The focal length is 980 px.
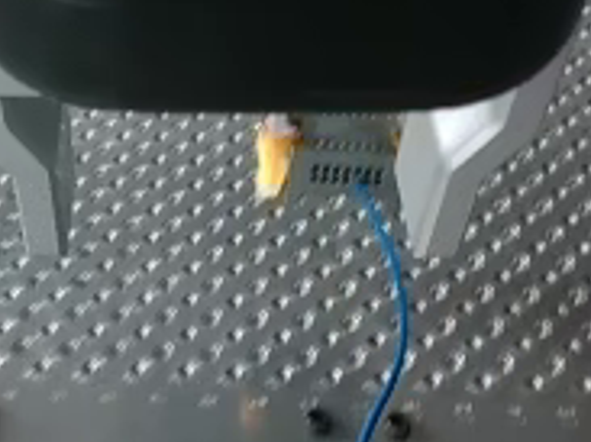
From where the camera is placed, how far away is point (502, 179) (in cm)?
51.4

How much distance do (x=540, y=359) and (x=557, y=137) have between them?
0.161 m

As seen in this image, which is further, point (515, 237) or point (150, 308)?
point (515, 237)

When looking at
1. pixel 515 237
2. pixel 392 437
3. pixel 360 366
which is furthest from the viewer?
pixel 515 237

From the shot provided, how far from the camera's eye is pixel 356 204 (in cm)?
49.1

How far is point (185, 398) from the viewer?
0.393 meters

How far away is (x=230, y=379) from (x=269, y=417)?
0.081ft

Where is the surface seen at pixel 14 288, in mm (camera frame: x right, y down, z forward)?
(-125, 31, 429)

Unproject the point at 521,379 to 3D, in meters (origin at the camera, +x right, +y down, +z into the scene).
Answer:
(0.090, 0.064, 0.416)

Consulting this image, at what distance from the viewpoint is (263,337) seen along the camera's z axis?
0.420 meters

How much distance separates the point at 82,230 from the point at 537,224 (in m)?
0.218

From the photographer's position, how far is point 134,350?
0.409 meters

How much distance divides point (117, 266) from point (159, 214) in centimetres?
4.1

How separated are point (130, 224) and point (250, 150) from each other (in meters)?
0.084

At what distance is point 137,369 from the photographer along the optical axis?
0.403m

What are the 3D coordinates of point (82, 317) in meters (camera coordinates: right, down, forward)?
(-0.092, 0.042, 0.420)

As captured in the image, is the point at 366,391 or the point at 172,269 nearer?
the point at 366,391

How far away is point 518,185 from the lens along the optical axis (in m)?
0.512

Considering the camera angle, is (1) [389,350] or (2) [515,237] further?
(2) [515,237]

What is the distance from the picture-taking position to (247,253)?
1.503 ft

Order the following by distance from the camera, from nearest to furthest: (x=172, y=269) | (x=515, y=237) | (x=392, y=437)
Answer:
(x=392, y=437) → (x=172, y=269) → (x=515, y=237)

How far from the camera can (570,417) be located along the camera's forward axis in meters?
0.404

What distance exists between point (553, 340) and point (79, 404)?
0.200 metres
